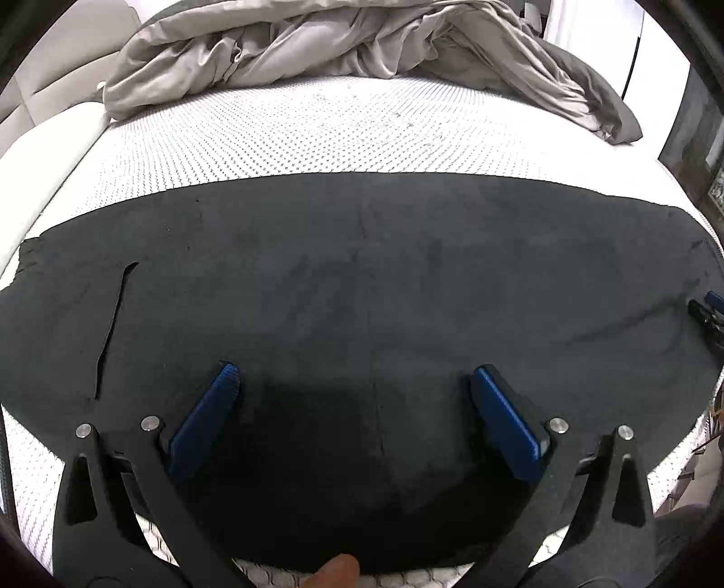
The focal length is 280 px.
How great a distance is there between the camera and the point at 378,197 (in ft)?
0.634

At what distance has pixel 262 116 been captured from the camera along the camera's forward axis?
353mm

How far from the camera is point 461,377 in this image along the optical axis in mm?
124

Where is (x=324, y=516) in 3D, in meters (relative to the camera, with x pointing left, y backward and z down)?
(0.012, -0.086, 0.092)

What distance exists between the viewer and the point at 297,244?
0.542 feet

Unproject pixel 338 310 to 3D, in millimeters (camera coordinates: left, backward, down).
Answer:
(8, -141, 11)

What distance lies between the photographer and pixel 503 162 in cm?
29.4

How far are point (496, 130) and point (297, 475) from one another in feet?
1.618

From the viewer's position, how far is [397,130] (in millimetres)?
327

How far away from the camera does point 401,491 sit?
0.306ft

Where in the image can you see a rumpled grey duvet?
(363, 41)

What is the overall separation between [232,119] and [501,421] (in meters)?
0.480

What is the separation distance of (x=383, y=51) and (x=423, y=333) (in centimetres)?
59.6

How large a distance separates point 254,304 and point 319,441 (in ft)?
0.250

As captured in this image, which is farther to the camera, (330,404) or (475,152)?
(475,152)

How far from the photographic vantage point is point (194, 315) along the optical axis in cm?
13.6

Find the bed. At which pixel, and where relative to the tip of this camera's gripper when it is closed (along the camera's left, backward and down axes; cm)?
(316, 135), offset (4.6, -17.7, -22.6)

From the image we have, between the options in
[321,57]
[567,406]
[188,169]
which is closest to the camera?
[567,406]

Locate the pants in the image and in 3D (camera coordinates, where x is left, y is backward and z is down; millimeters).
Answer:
(363,289), at (-5, -149, 0)

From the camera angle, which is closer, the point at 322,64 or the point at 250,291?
the point at 250,291
